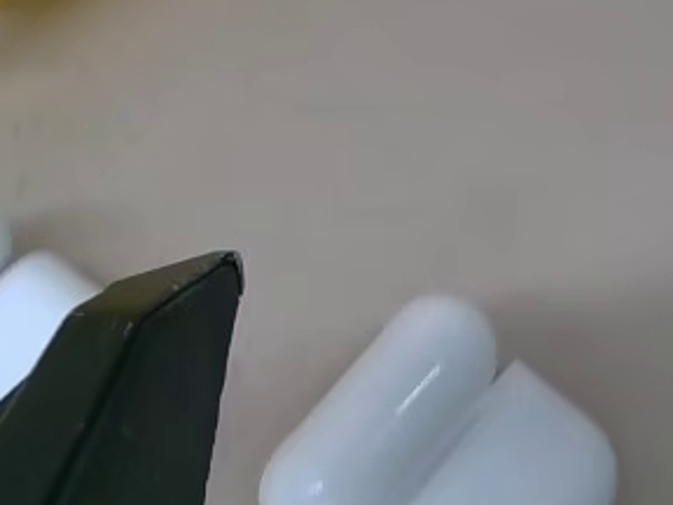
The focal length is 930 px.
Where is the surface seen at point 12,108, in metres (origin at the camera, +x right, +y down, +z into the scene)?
(-0.067, -0.030, 0.202)

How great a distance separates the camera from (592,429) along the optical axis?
16.0cm

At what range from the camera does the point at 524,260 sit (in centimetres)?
17.8

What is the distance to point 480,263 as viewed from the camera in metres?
0.179

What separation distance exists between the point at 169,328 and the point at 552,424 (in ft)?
0.312

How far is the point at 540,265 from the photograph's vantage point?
6.99 inches

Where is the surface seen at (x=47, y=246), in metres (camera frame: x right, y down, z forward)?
(-0.057, -0.001, 0.191)

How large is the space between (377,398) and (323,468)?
0.014 m

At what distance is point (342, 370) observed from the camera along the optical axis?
0.174 metres

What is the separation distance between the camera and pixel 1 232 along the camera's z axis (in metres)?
0.174

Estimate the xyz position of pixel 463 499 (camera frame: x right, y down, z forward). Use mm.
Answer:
(21, 40, 149)

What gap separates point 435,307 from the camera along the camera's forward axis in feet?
0.520

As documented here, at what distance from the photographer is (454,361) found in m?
0.153

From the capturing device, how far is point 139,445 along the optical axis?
7.4cm
